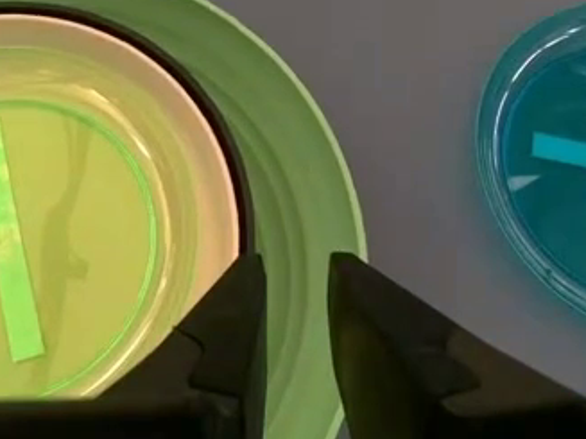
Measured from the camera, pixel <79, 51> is 24.0 cm away.
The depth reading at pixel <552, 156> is 28.3 cm.
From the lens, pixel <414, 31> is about 30.1 cm away.
